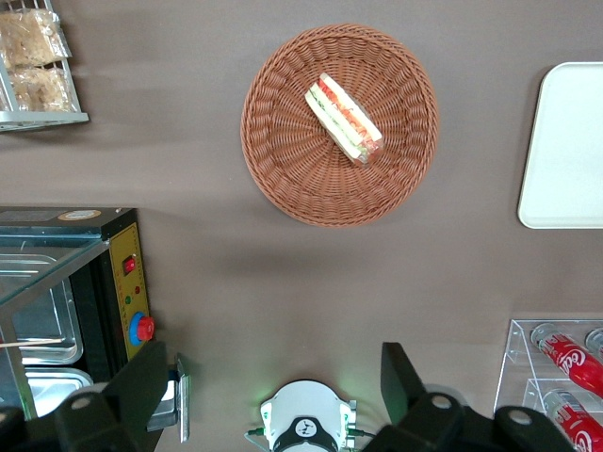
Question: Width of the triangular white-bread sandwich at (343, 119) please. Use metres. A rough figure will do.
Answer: 0.05 metres

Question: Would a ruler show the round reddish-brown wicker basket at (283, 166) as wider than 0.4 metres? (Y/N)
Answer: N

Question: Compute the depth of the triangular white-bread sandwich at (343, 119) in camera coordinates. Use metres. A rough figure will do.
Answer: 0.50 metres

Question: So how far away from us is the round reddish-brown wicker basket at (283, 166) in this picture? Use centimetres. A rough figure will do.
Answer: 60 centimetres

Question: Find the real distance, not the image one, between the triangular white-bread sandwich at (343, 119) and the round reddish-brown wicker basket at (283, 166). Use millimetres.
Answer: 146 millimetres

